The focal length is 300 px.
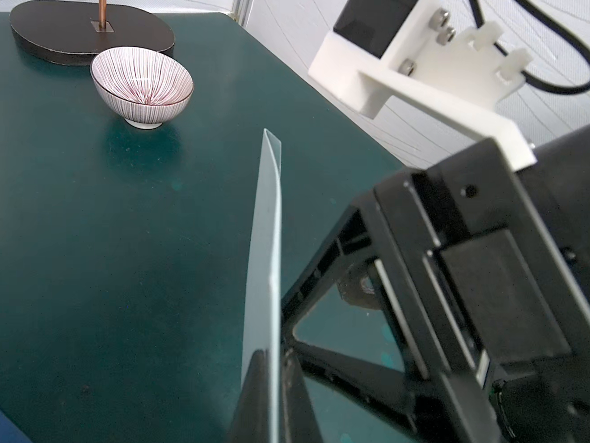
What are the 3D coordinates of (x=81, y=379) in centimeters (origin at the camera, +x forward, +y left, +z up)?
(20.8, 15.1, -10.3)

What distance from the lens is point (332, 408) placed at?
266 millimetres

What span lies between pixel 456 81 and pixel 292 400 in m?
0.117

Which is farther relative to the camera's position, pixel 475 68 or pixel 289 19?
pixel 289 19

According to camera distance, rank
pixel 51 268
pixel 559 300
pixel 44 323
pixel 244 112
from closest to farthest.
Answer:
pixel 559 300 → pixel 44 323 → pixel 51 268 → pixel 244 112

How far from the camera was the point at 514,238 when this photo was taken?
71 millimetres

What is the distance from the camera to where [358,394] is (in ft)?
0.338

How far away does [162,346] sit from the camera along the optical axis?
24.0cm

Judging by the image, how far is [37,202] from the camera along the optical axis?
0.260 metres

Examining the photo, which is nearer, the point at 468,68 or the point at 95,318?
the point at 468,68

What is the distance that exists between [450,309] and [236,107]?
0.446 m

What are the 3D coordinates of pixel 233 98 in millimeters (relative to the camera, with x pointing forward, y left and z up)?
(470, 101, 188)

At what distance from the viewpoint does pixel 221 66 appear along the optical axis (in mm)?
514

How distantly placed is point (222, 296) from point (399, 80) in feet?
0.767

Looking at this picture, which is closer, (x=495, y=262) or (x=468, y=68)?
(x=495, y=262)

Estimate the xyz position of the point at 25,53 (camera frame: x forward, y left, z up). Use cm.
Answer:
(35.4, 35.2, 20.6)

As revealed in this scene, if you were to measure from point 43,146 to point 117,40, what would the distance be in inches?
8.33

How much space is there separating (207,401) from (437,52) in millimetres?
253

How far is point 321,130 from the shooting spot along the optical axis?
51.3 cm

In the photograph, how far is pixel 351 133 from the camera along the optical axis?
21.49 inches

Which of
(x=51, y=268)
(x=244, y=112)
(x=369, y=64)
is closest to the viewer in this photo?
(x=369, y=64)

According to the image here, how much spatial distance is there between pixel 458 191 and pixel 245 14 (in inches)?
29.85

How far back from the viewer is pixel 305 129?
0.498 metres
